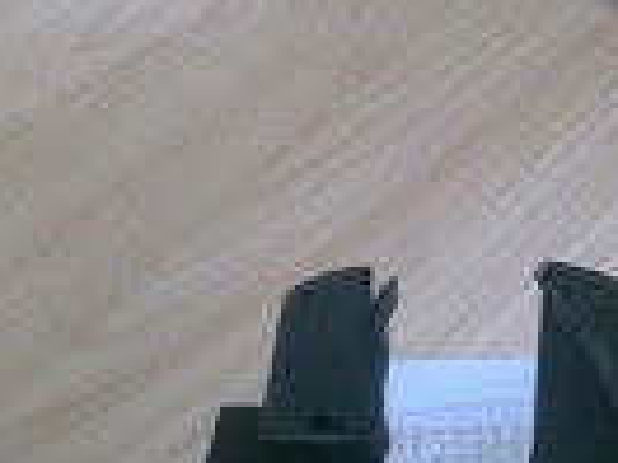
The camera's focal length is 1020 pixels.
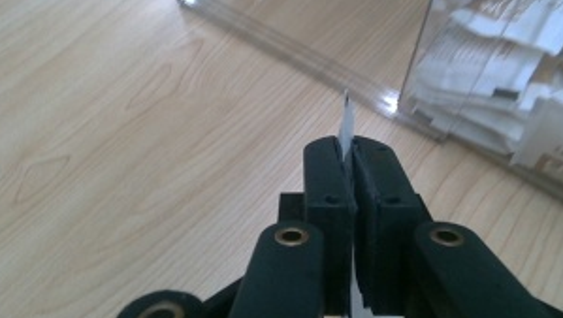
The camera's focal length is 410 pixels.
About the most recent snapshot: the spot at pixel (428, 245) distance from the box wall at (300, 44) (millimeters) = 190
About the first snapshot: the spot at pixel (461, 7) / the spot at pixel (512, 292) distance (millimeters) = 63
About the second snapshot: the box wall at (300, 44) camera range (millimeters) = 240
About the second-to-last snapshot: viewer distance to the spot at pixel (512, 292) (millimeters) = 163
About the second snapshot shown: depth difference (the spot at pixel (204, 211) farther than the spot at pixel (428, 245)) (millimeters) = 125
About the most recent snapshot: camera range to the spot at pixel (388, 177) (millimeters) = 87
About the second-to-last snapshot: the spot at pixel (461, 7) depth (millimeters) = 197
